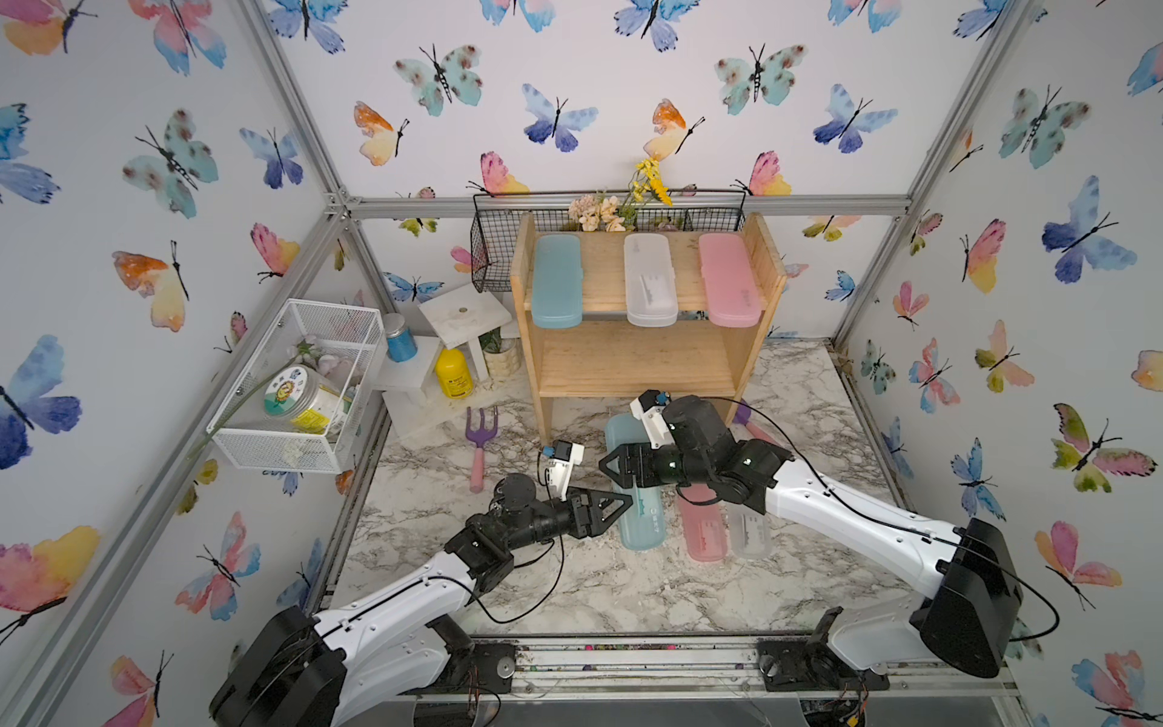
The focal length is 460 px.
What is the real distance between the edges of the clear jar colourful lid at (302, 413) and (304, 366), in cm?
7.0
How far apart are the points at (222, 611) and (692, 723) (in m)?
0.73
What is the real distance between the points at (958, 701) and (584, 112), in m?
1.20
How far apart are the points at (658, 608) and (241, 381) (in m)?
0.75
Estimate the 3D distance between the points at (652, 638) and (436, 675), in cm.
35.9
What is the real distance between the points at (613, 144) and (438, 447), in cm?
74.0
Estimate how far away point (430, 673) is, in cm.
61.4
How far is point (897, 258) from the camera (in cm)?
103.2
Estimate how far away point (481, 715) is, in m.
0.72
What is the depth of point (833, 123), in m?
0.86
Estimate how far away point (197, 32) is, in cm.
64.8
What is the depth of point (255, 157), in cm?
75.8
